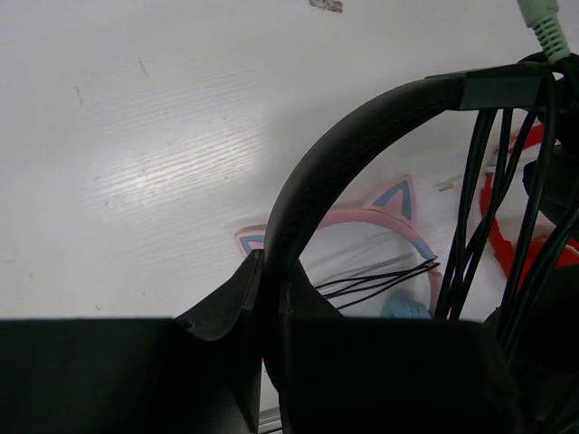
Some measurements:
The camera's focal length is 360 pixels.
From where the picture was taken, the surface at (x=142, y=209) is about 35 cm away.
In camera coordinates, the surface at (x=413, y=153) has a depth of 35 cm.
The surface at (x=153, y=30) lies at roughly 31 cm from the camera.
